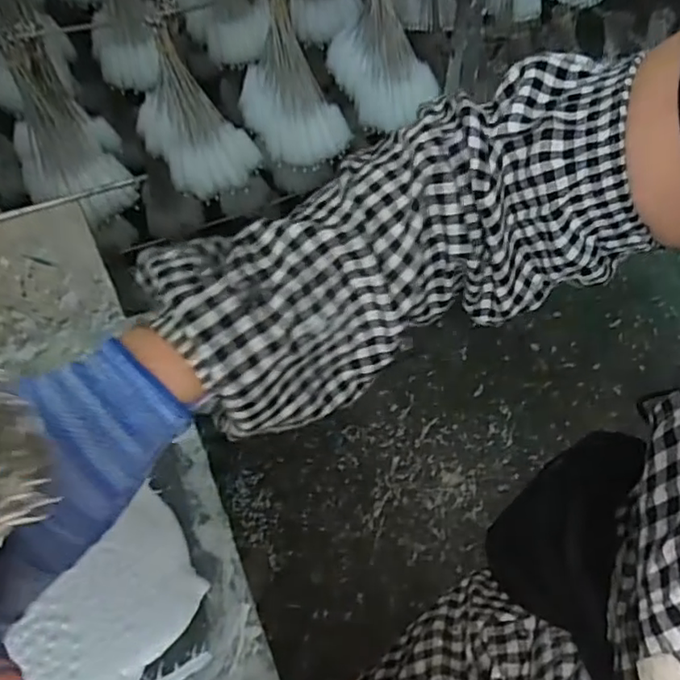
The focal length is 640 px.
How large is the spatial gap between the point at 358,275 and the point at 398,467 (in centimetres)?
92.0

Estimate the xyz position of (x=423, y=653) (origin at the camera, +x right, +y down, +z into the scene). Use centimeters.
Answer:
(6.3, 24.0, 46.3)

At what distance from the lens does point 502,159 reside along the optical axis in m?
0.330

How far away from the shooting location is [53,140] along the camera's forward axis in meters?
0.761

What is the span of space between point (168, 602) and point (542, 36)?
1.428 metres

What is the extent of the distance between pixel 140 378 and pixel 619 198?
0.231m

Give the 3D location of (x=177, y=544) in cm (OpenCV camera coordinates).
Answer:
(-10.7, 13.5, 41.8)

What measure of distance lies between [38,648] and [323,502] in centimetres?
79.1

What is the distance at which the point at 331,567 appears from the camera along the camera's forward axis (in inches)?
42.62

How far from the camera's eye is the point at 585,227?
320 mm

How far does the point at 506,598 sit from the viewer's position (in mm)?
471

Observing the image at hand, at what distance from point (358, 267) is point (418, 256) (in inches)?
1.20

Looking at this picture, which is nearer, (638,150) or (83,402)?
(83,402)

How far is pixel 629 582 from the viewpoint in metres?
0.371

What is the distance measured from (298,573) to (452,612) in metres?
0.632

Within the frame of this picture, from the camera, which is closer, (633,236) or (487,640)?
(633,236)

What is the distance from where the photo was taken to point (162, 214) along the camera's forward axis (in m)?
1.222

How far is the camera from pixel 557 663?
0.393 meters

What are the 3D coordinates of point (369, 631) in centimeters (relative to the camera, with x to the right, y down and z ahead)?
(5.0, 48.7, 102.1)

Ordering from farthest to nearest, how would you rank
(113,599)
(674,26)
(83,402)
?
(674,26) → (113,599) → (83,402)

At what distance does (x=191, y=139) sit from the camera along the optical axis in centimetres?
81.0

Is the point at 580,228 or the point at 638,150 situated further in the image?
the point at 580,228

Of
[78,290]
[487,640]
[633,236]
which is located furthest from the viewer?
[78,290]
